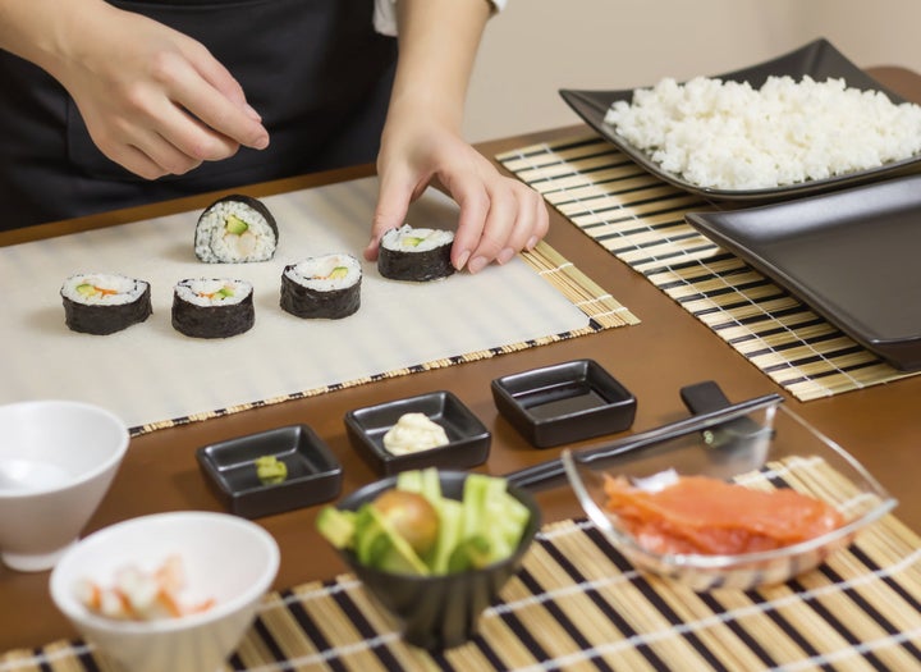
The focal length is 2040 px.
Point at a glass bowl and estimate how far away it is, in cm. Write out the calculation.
Location: (741, 462)
Opposite edges: (572, 485), (894, 501)
Size in pixels = √((894 − 572)² + (501 − 485)²) = 322 px
Physical size ≈ 15.0 cm
Distance from the camera = focal length × physical size / size in pixels = 2040 × 15.0 / 322 = 95.0 cm
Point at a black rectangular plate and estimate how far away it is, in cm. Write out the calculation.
Location: (756, 76)
Opposite edges: (592, 127), (902, 101)
Size in pixels = √((902 − 592)² + (127 − 101)²) = 311 px
Physical size ≈ 21.7 cm
Distance from the camera = focal length × physical size / size in pixels = 2040 × 21.7 / 311 = 142.3 cm
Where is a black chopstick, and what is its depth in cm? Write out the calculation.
Location: (636, 443)
Opposite edges: (513, 484), (782, 397)
Size in pixels = √((782 − 513)² + (484 − 397)²) = 283 px
Physical size ≈ 13.5 cm
Distance from the camera = focal length × physical size / size in pixels = 2040 × 13.5 / 283 = 97.3 cm
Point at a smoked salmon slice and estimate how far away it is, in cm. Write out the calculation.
Location: (718, 516)
Opposite edges: (608, 508), (843, 521)
Size in pixels = √((843 − 608)² + (521 − 508)²) = 235 px
Physical size ≈ 10.5 cm
Distance from the camera = focal length × physical size / size in pixels = 2040 × 10.5 / 235 = 91.1 cm
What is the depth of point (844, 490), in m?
0.931
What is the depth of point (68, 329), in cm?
113.2
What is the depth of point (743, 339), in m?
1.114
